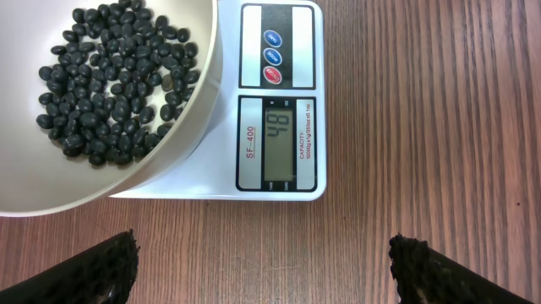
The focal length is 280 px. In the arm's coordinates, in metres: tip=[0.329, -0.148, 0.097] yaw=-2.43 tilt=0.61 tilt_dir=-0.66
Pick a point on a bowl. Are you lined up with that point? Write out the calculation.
Bowl: pixel (49, 181)
Where the gripper would land, going straight down: (289, 218)
Gap right in the image ≈ -0.136 m
Gap up in the image ≈ 0.023 m
Image right, in the arm's axes = (cos(yaw), sin(yaw)) = (cos(-2.43), sin(-2.43)) = (-0.757, -0.653)
Image up, in the arm's axes = (-sin(yaw), cos(yaw)) = (0.653, -0.757)
Move = gap right × image right + gap up × image up = -0.136 × (-0.757, -0.653) + 0.023 × (0.653, -0.757) = (0.118, 0.071) m
Target = tip + move = (0.329, -0.148) + (0.118, 0.071) = (0.447, -0.077) m
Length of the move = √(0.118² + 0.071²) = 0.138 m
Lined up (within 0.02 m)? 0.138 ≥ 0.02, so no
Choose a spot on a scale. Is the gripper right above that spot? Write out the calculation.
Scale: pixel (256, 160)
Where the gripper would land, going straight down: (289, 218)
Gap right in the image ≈ -0.021 m
Gap up in the image ≈ 0.041 m
Image right, in the arm's axes = (cos(yaw), sin(yaw)) = (cos(-2.43), sin(-2.43)) = (-0.757, -0.653)
Image up, in the arm's axes = (-sin(yaw), cos(yaw)) = (0.653, -0.757)
Move = gap right × image right + gap up × image up = -0.021 × (-0.757, -0.653) + 0.041 × (0.653, -0.757) = (0.043, -0.017) m
Target = tip + move = (0.329, -0.148) + (0.043, -0.017) = (0.372, -0.165) m
Length of the move = √(0.043² + (-0.017)²) = 0.046 m
Lined up (within 0.02 m)? 0.046 ≥ 0.02, so no
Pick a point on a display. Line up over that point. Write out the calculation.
Display: pixel (279, 115)
Where the gripper would land, going straight down: (289, 218)
Gap right in the image ≈ -0.006 m
Gap up in the image ≈ 0.074 m
Image right, in the arm's axes = (cos(yaw), sin(yaw)) = (cos(-2.43), sin(-2.43)) = (-0.757, -0.653)
Image up, in the arm's axes = (-sin(yaw), cos(yaw)) = (0.653, -0.757)
Move = gap right × image right + gap up × image up = -0.006 × (-0.757, -0.653) + 0.074 × (0.653, -0.757) = (0.053, -0.052) m
Target = tip + move = (0.329, -0.148) + (0.053, -0.052) = (0.382, -0.200) m
Length of the move = √(0.053² + (-0.052)²) = 0.074 m
Lined up to begin with (within 0.02 m)? 0.074 ≥ 0.02, so no
